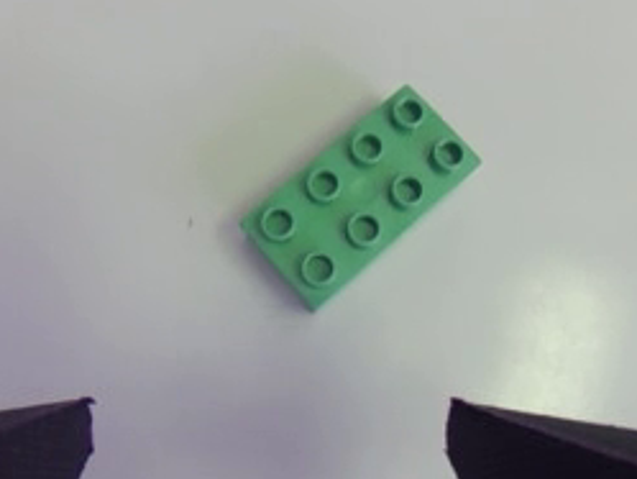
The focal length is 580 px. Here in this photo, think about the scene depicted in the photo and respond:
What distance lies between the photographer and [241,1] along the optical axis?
0.615 feet

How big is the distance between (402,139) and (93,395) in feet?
0.392

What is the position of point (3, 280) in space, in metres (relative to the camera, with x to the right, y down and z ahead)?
(-0.102, 0.013, 0.170)

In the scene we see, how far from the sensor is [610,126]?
18.3 centimetres

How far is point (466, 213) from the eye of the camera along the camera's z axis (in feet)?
0.579

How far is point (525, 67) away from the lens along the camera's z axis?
18.5 cm

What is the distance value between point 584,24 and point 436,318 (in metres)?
0.123

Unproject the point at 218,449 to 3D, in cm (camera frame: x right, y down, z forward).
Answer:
(-2.9, 6.2, 16.3)

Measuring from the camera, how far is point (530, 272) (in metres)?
0.174

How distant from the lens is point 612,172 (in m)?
0.180

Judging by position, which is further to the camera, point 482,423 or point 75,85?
point 75,85

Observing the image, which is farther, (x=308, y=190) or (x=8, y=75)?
(x=8, y=75)

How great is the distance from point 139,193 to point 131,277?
0.027 m

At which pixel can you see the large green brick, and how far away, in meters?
(361, 201), 0.156 meters

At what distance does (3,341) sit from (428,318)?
0.135 m

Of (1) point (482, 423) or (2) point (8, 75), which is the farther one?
(2) point (8, 75)

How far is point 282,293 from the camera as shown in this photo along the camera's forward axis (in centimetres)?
17.1

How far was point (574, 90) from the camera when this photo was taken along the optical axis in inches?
7.27
